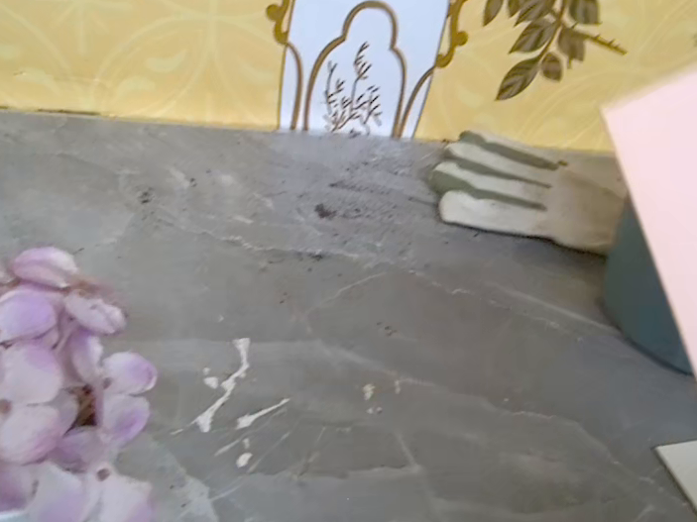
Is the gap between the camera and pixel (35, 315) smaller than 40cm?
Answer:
yes
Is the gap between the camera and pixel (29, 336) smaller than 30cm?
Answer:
yes
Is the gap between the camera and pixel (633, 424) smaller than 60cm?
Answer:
yes
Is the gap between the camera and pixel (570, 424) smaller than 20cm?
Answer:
no
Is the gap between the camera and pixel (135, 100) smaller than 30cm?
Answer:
no
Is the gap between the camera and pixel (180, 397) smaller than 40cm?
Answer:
yes
